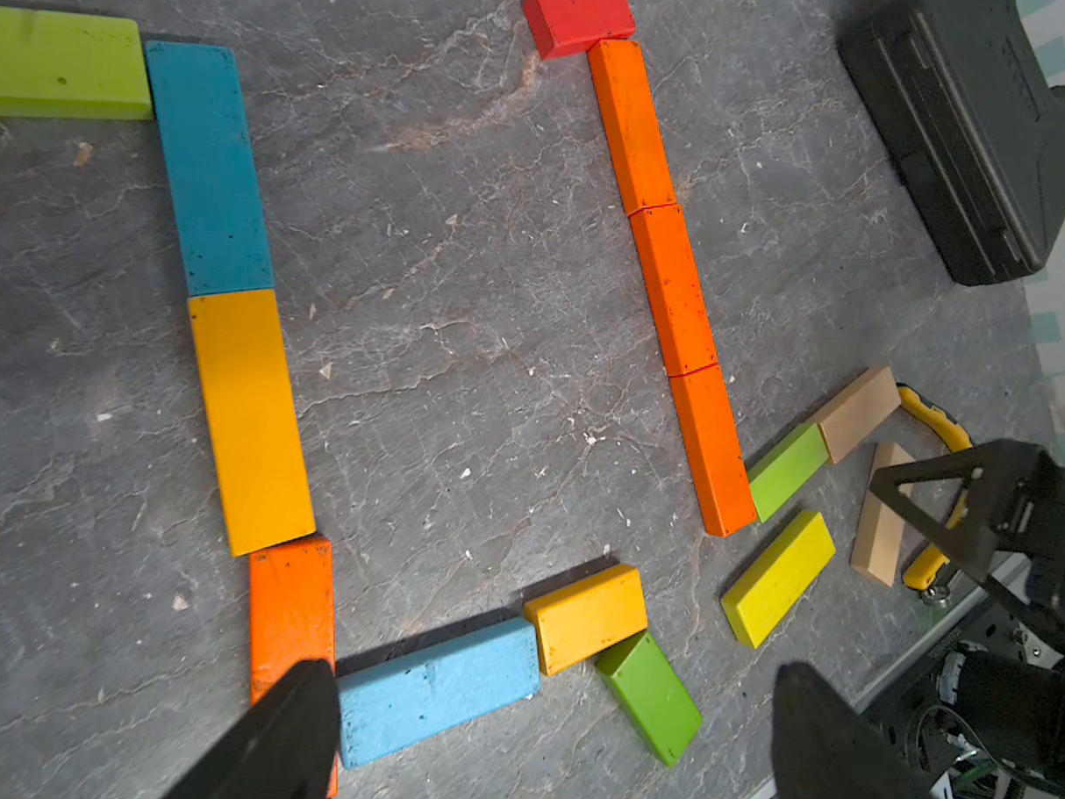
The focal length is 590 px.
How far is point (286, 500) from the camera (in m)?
0.222
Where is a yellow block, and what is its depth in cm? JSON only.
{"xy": [236, 321], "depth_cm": 22.0}
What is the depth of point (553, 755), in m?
0.280
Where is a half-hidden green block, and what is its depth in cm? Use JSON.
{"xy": [2, 61], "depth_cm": 19.3}
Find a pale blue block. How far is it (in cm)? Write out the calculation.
Location: (429, 691)
Edge pixels: (423, 649), (450, 727)
Apparent size = √((450 − 423)² + (727 − 649)²) = 83 px
Physical size ≈ 3.2 cm
Distance = focal length × physical size ÷ apparent size = 590 × 3.2 ÷ 83 = 22.7 cm
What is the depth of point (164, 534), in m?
0.214
